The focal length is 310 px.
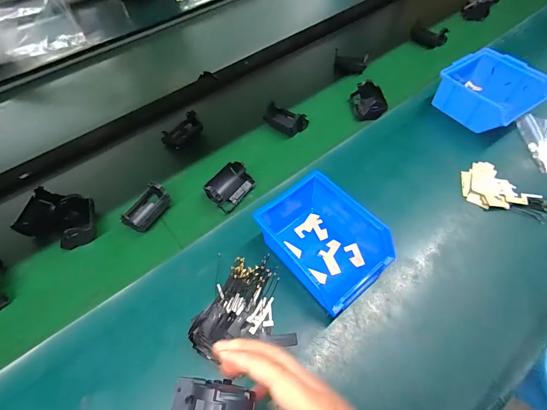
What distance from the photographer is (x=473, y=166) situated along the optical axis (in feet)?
1.568

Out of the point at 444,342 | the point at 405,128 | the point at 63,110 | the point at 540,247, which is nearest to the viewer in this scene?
the point at 444,342

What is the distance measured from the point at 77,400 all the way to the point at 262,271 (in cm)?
23.8

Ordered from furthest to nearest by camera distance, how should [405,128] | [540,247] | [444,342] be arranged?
[405,128], [540,247], [444,342]

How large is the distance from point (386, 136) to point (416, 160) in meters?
0.065

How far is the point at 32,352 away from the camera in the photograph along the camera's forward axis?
1.129 ft

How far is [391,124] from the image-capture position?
53.6 cm

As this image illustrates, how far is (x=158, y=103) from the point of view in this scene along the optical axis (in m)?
0.621

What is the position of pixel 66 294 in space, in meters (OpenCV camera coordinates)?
(-0.285, 0.123, 0.422)

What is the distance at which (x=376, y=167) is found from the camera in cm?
50.1

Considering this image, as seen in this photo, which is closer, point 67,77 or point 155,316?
point 155,316

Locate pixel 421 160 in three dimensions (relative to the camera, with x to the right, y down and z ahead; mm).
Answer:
(239, -71, 498)

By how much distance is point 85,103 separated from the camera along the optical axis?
0.682 metres

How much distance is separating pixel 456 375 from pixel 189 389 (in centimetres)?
27.8

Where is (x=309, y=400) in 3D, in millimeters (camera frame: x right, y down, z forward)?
(23, 124, 197)

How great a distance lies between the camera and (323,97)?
1.994 ft

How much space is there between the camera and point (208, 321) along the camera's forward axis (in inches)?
13.61

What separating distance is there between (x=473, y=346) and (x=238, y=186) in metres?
0.360

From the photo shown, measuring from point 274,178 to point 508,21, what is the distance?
0.662 metres

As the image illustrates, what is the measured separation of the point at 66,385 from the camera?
33.0 cm

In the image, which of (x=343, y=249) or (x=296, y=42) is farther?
(x=296, y=42)

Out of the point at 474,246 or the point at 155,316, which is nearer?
the point at 155,316

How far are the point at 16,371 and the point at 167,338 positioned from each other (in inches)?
6.26
